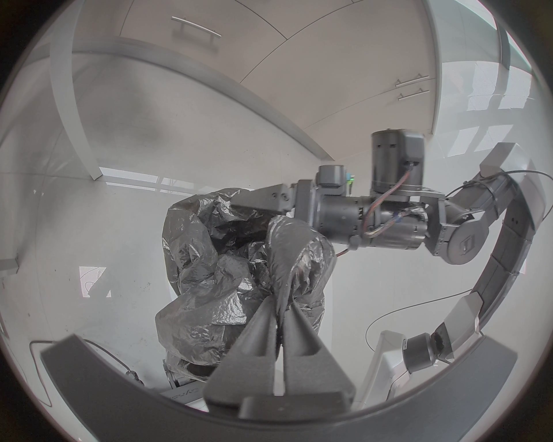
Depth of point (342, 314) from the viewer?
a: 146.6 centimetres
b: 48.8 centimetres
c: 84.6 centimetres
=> c
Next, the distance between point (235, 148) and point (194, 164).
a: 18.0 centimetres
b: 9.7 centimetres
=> a
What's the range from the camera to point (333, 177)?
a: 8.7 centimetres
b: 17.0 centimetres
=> b
